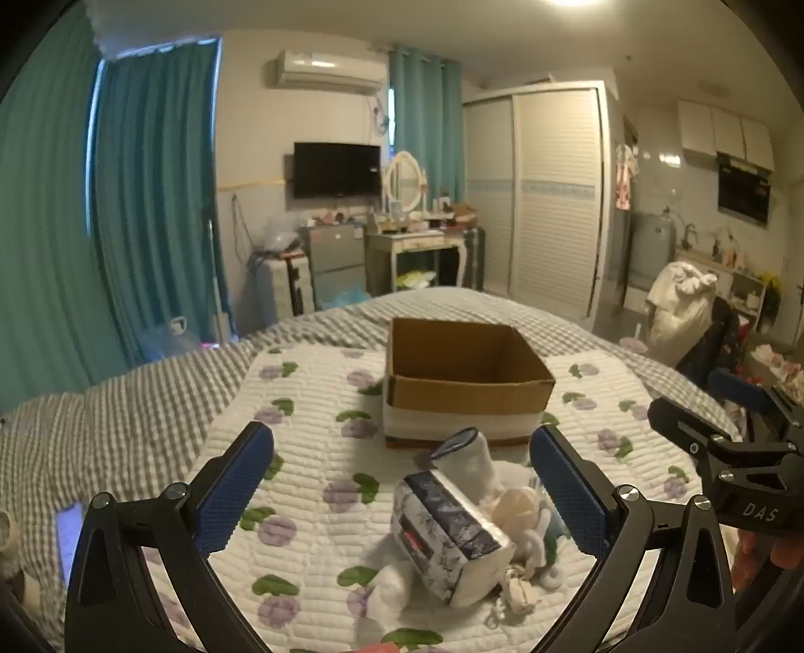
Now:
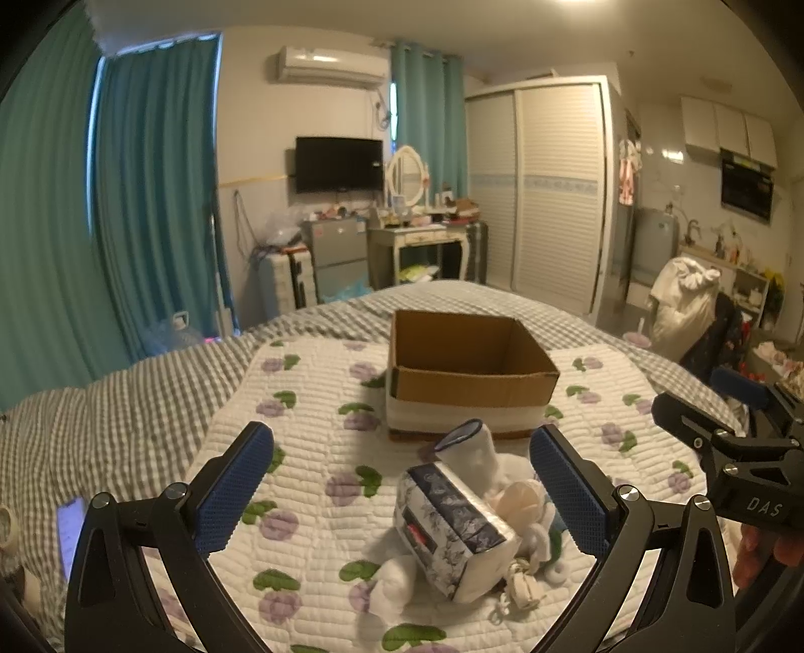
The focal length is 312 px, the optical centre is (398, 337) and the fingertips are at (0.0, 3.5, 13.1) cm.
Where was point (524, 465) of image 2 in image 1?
[519, 472]
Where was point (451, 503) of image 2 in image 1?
[447, 510]
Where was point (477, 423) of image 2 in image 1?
[473, 431]
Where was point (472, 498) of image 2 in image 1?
[467, 505]
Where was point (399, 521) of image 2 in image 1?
[396, 528]
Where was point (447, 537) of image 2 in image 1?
[443, 543]
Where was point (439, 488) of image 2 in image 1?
[435, 495]
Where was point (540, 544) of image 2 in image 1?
[535, 550]
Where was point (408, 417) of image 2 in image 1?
[405, 425]
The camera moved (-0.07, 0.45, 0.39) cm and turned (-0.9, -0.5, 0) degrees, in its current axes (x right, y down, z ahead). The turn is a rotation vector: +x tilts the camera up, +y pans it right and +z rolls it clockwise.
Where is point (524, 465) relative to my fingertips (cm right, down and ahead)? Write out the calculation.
Same point in image 1: (519, 472)
Lens distortion: too large to triangulate
Depth by eye ≈ 29.5 cm
Right of the camera ≈ 13.5 cm
Down from the camera ≈ 13.8 cm
From the fingertips = (right, down, depth) - fingertips = (13.5, 13.8, 29.5) - (0.0, 3.5, 13.1) = (13.5, 10.3, 16.4) cm
Between the fingers? no
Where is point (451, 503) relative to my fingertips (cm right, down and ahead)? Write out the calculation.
Same point in image 1: (447, 510)
Lens distortion: too large to triangulate
Depth by eye ≈ 21.9 cm
Right of the camera ≈ 4.2 cm
Down from the camera ≈ 13.1 cm
From the fingertips = (right, down, depth) - fingertips = (4.2, 13.1, 21.9) - (0.0, 3.5, 13.1) = (4.2, 9.6, 8.8) cm
Between the fingers? no
